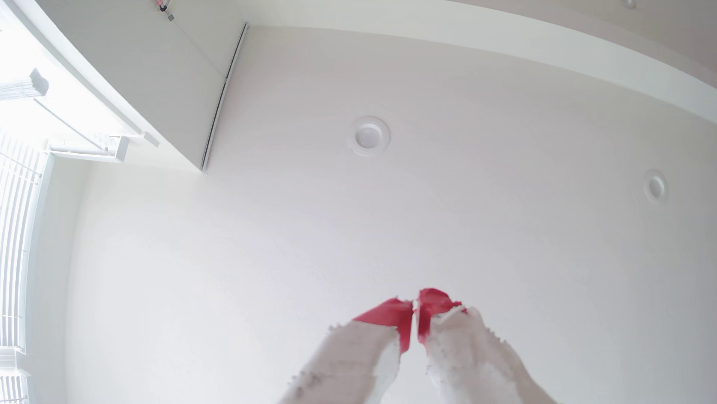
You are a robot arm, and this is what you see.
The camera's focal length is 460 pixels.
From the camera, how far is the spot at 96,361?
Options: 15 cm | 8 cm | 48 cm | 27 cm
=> 48 cm
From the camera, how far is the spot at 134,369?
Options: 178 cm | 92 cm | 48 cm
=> 48 cm
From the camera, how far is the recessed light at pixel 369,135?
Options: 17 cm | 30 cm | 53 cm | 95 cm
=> 53 cm
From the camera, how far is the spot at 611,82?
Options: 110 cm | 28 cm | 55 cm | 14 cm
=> 55 cm
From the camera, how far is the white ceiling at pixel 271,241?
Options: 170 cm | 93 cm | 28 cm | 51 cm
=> 51 cm
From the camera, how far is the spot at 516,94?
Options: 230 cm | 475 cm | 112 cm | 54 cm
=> 54 cm
